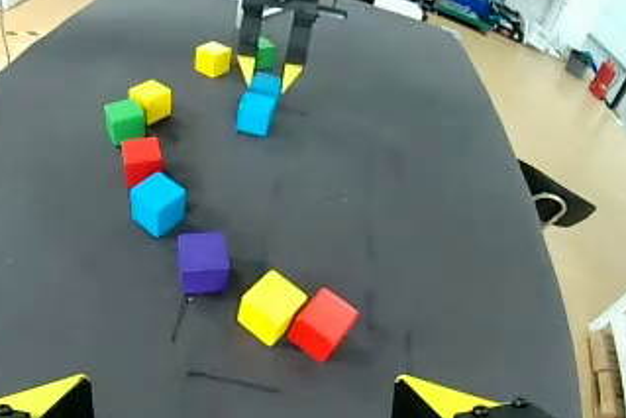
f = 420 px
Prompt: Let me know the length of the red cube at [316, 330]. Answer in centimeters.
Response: approx. 4.2 centimeters

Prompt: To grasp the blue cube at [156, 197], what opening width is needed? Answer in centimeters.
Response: approx. 4.1 centimeters

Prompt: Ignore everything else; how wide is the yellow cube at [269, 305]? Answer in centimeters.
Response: approx. 3.1 centimeters

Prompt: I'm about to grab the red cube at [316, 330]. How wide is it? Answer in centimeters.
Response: approx. 2.9 centimeters

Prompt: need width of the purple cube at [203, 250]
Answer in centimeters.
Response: approx. 3.2 centimeters

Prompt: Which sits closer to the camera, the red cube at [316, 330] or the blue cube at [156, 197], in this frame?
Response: the red cube

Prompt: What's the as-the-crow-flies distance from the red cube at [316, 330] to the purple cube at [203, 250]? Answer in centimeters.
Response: approx. 8.8 centimeters

